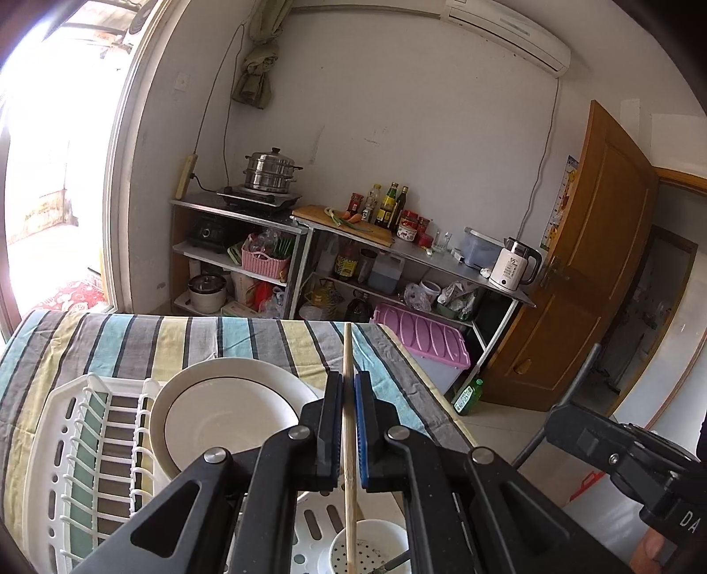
What's the 3D distance the spot at pixel 242,235 to the spot at pixel 563,364? Give it in cm. Return JSON.
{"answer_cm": 209}
How far does the camera sit from the spot at pixel 144,308? Give it in cm. Return JSON.
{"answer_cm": 113}
In this image, is the spot at pixel 563,364 over 90 centimetres away from the camera? Return JSON.
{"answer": true}
camera to the spot at pixel 227,93 distance pls
Give it in cm. Return JSON.
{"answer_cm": 99}
How far from the camera would you say the spot at pixel 242,235 is? Give it in cm. Return JSON.
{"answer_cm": 128}
Find the difference in distance from the camera, the spot at pixel 438,217 versus the spot at pixel 434,395. Give it in cm. Return JSON.
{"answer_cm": 101}
What distance separates the spot at pixel 434,395 from the spot at pixel 227,93? Give it in cm. Return JSON.
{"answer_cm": 163}
